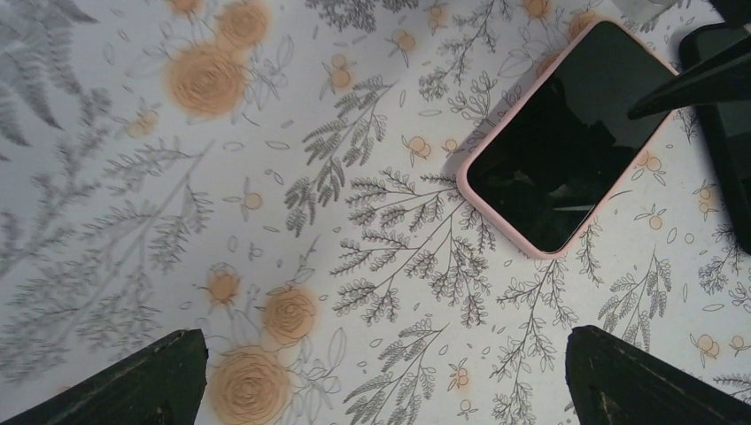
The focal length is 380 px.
Prompt: If you slide a card upward over the picture from the bottom, which of the dark wedge at (x=708, y=78) or the black slab at (x=735, y=159) disappears later?
Response: The dark wedge.

Prompt: Which of the gripper's sides, left or right, faces the dark wedge at (x=708, y=78) from the wrist camera's view?
Response: Right.

Prompt: If the dark wedge at (x=708, y=78) slid sideways at a constant speed, which way, left or right, would get it out of the photo sooner?
Response: Right.

Prompt: Sorting the dark wedge at (x=708, y=78) and the black slab at (x=735, y=159) by pixel row counted from the top, smallest first, which ends up first in the list: the black slab at (x=735, y=159) or the dark wedge at (x=708, y=78)?
Response: The dark wedge.

